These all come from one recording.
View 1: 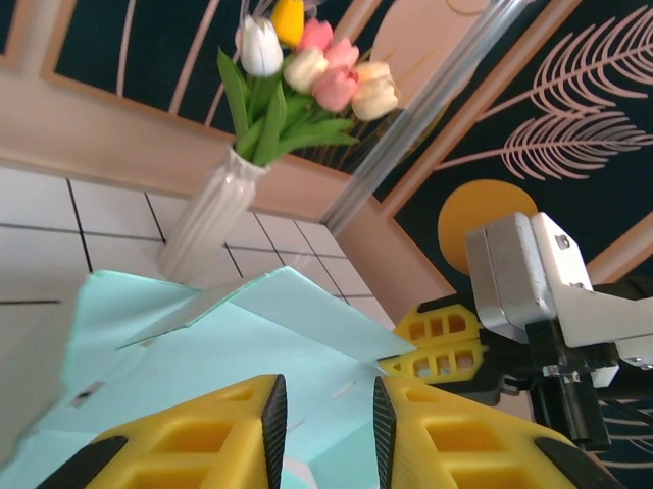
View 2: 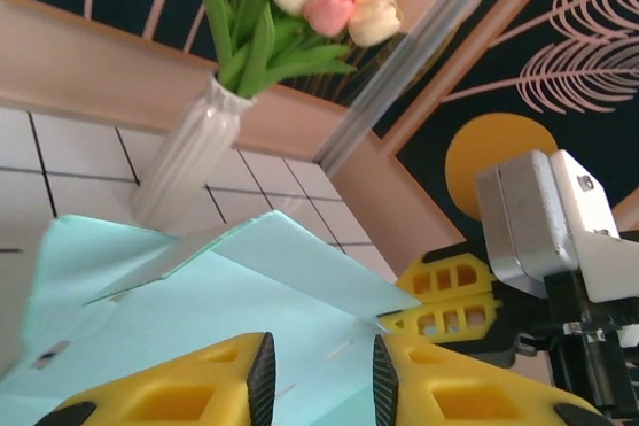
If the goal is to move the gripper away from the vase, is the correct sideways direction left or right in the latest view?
right

